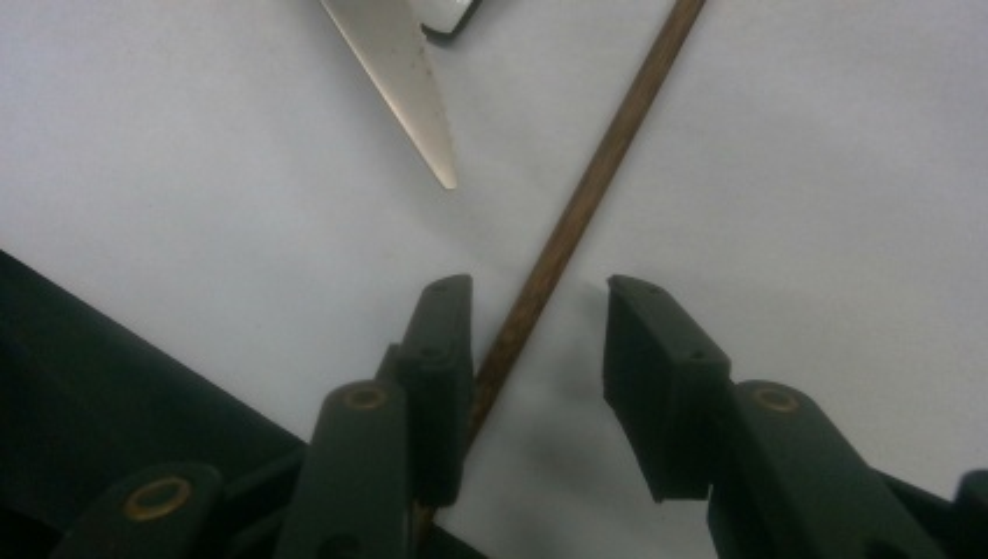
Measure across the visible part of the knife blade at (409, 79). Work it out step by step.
Physical size: about 1.1 cm
Edge pixels: (382, 98), (430, 66)
Apparent size = sqrt((430 - 382)^2 + (98 - 66)^2) = 58 px
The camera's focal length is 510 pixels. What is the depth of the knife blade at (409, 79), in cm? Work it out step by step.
Depth = focal length * physical size / apparent size = 510 * 1.1 / 58 = 9.7 cm
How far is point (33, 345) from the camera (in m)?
0.120
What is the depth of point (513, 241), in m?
0.116
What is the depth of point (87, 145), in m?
0.119
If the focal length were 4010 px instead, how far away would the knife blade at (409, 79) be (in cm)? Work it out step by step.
Depth = focal length * physical size / apparent size = 4010 * 1.1 / 58 = 76.1 cm
